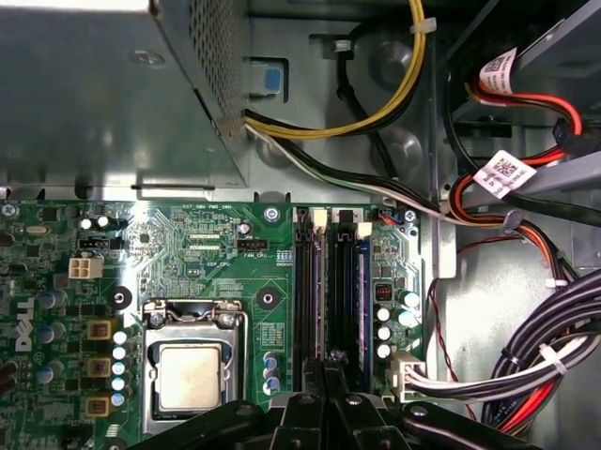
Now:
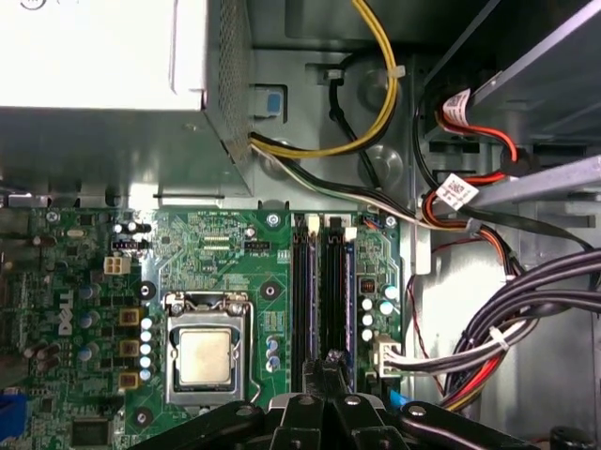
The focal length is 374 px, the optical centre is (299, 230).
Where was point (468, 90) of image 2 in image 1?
[513, 50]
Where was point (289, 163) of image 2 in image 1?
[290, 147]
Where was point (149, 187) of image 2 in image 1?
[126, 175]
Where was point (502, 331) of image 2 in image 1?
[557, 350]
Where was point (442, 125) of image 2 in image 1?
[477, 97]
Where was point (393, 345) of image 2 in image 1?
[416, 364]
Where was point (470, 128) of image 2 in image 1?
[516, 97]
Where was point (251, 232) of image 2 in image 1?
[245, 229]
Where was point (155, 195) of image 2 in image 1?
[133, 186]
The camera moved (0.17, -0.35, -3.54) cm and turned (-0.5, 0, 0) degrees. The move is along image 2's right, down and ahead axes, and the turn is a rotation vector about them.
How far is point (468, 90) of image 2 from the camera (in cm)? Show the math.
Match in image 1: (513, 50)
Lens distortion: small
With the camera's turn undone = (513, 50) rotated by (0.5, 0, 0) degrees = (514, 46)
Shift in x = 514 - 468 = 46 px
Pixels from centre = 514 - 299 = 215 px
Depth = (focal length · move right - pixels from centre · move ahead) / shift = (374 · 0.17 - 215 · (-3.54)) / 46 = (63.58 - (-761.1)) / 46 = 824.68 / 46 = 17.9 cm
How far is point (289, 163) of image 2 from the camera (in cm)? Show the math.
Match in image 1: (290, 147)
Lens distortion: small
With the camera's turn undone = (290, 147) rotated by (0.5, 0, 0) degrees = (290, 144)
Shift in y = 144 - 163 = -19 px
Pixels from centre = 144 - 230 = -86 px
Depth = (focal length · move down - pixels from centre · move ahead) / shift = (374 · (-0.35) - (-86) · (-3.54)) / (-19) = (-130.9 - 304.44) / (-19) = -435.34 / (-19) = 22.9 cm
